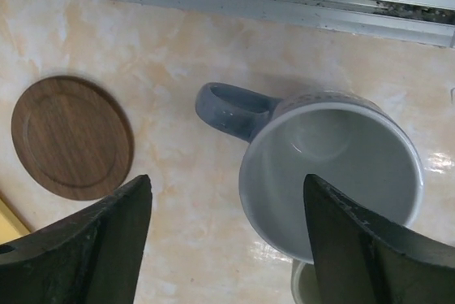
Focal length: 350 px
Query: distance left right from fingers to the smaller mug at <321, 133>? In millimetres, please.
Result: right by 56 millimetres
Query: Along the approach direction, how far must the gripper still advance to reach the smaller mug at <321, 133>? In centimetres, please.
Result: around 5.8 centimetres
